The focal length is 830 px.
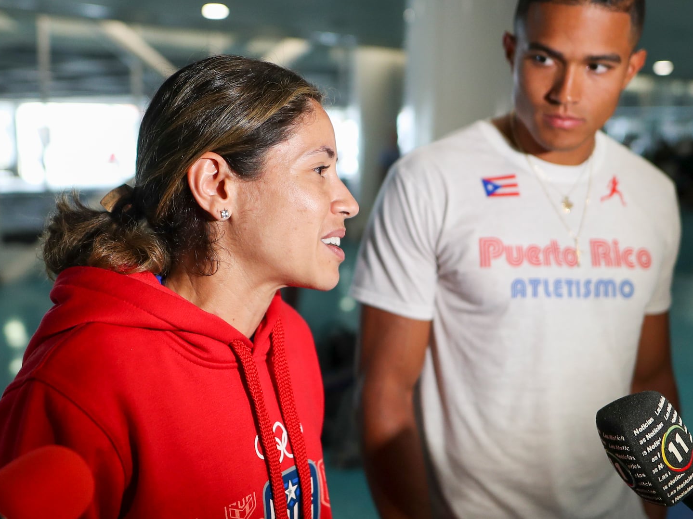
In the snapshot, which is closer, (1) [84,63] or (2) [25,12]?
(2) [25,12]

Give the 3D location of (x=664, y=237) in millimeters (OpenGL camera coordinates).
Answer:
(627, 44, -1592)

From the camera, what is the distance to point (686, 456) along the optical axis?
852 millimetres

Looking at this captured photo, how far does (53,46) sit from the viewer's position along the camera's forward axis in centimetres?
1672

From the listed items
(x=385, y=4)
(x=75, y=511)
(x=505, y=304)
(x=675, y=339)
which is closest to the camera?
(x=75, y=511)

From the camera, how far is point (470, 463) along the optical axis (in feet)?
4.75

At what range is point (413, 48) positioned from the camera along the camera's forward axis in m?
3.85

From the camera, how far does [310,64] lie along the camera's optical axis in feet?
52.5

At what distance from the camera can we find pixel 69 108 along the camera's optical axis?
15.7 meters

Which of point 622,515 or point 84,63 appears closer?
point 622,515

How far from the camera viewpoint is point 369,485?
1429mm

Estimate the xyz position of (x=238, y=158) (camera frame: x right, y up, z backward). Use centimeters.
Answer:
(-13, 13, -108)

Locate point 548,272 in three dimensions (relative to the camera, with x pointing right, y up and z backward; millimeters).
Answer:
(357, -23, -1448)

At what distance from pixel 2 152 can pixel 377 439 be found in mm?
11408

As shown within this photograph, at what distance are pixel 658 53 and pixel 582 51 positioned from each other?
1300 centimetres

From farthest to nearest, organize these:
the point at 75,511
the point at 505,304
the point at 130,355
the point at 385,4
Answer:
the point at 385,4, the point at 505,304, the point at 130,355, the point at 75,511

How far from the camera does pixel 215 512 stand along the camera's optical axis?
1.01 metres

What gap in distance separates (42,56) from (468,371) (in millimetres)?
10540

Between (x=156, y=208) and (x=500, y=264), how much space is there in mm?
611

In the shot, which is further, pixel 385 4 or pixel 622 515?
pixel 385 4

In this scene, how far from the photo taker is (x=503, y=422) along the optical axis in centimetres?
143

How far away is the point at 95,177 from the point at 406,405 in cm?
1482

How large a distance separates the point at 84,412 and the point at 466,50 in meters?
3.05
